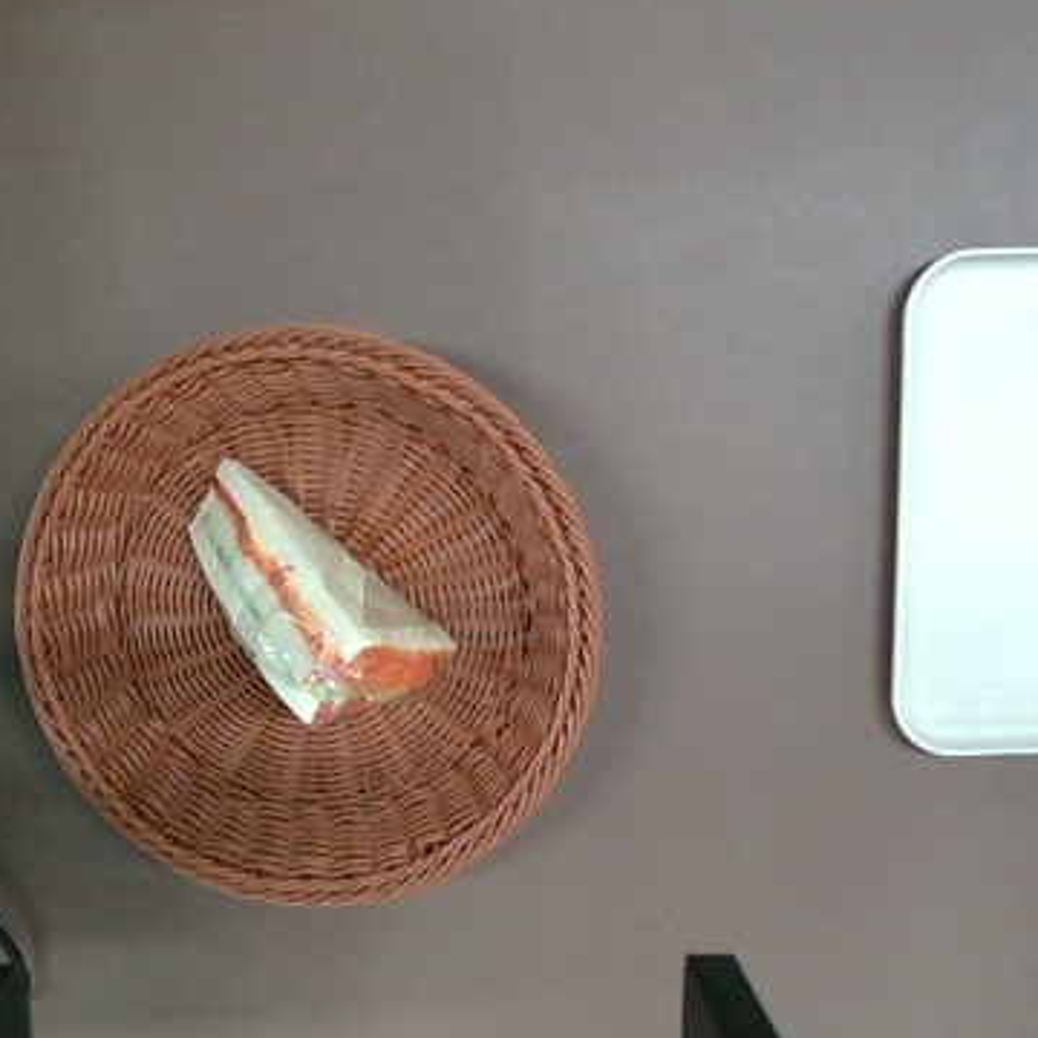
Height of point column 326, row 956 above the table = 0 centimetres
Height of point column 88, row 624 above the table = 3 centimetres
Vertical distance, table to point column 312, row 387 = 3 centimetres
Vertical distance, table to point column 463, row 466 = 2 centimetres
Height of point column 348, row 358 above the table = 6 centimetres
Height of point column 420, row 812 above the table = 3 centimetres
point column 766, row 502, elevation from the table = 0 centimetres
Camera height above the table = 60 centimetres
